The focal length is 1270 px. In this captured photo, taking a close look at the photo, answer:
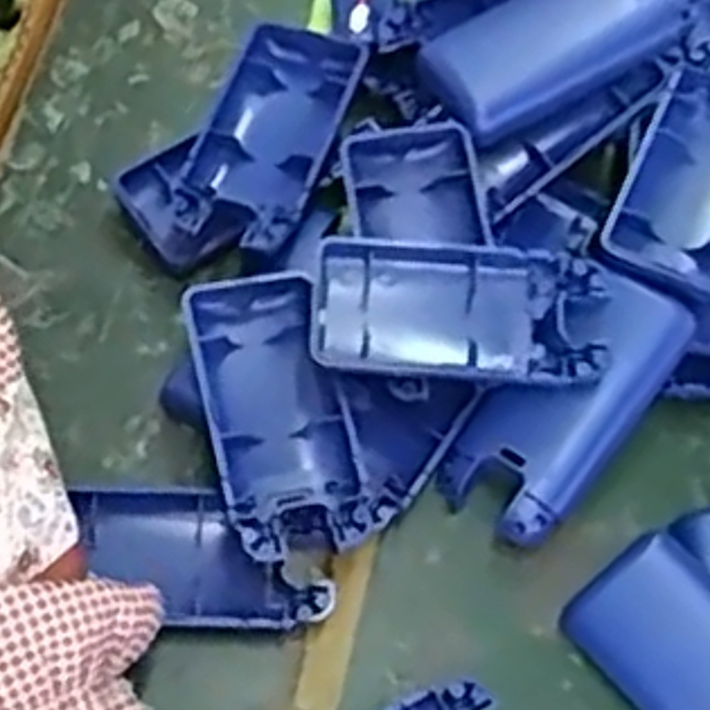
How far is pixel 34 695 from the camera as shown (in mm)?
294

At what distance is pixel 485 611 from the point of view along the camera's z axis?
0.406m

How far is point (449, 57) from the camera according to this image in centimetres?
44.2

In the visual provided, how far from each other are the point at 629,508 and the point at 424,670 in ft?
0.297

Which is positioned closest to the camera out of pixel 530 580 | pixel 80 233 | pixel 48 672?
pixel 48 672

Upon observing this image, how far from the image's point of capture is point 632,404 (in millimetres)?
408

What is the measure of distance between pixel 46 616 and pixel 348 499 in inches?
4.73

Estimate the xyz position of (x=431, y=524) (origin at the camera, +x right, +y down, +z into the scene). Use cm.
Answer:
(2.5, 5.6, 41.7)

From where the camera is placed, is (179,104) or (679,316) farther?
(179,104)

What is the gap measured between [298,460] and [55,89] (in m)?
0.183

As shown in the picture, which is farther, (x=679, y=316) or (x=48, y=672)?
(x=679, y=316)

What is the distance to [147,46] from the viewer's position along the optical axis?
1.606 feet

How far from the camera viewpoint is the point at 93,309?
43.9 cm

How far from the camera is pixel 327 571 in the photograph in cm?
40.3

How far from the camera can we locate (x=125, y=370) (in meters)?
0.430

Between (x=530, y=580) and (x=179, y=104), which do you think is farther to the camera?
(x=179, y=104)

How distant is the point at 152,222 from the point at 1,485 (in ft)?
0.518

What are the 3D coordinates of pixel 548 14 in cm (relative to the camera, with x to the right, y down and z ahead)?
(6.6, -11.6, 45.1)

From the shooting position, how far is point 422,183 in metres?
0.448

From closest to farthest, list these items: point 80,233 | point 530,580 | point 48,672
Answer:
point 48,672 < point 530,580 < point 80,233

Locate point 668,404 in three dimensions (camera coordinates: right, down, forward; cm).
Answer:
(10.6, 1.8, 44.5)

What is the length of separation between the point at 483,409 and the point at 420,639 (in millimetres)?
76

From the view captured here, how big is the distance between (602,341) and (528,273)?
34 millimetres
